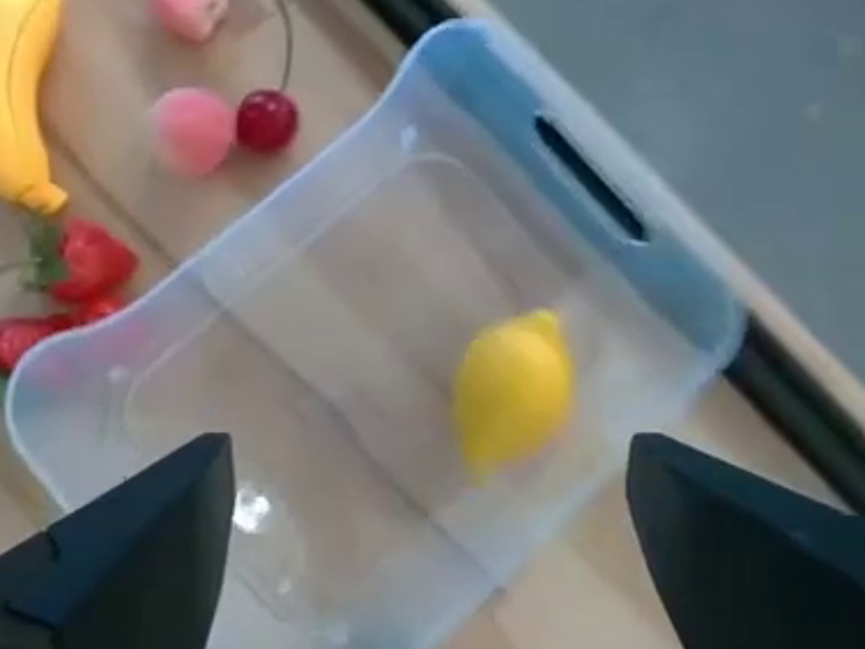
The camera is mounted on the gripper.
If this photo were placed immediately to the right of another photo, would the banana be closer to the join than to this photo's outer edge? Format: JSON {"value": "yes"}
Putting the yellow lemon into the spot the banana currently occupies means moving it which way in the image, left or right? Format: JSON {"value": "left"}
Measuring in pixels up from the bottom edge of the photo, is the banana at a lesser height than the yellow lemon? Format: JSON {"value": "no"}
